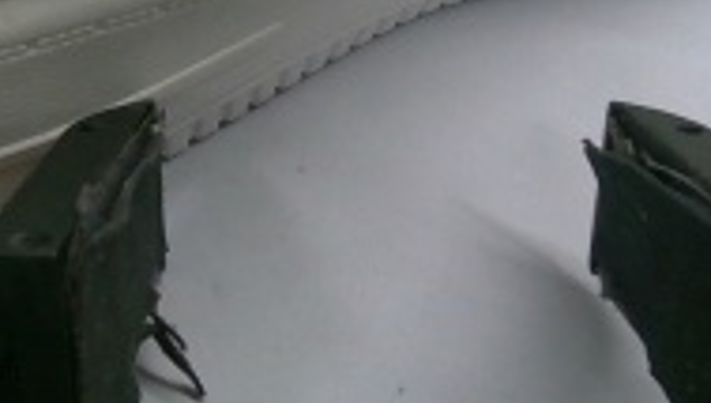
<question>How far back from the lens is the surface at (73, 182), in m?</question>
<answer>0.072 meters, roughly.</answer>
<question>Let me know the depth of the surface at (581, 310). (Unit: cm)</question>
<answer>Its depth is about 11.3 centimeters.</answer>
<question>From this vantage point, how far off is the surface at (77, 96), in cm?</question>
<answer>Estimated at 8.5 centimeters.</answer>
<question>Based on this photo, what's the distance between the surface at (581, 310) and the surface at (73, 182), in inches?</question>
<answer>They're about 2.8 inches apart.</answer>
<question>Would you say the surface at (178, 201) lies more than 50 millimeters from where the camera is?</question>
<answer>yes</answer>
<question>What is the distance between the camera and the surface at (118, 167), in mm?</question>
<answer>75 millimeters, roughly.</answer>
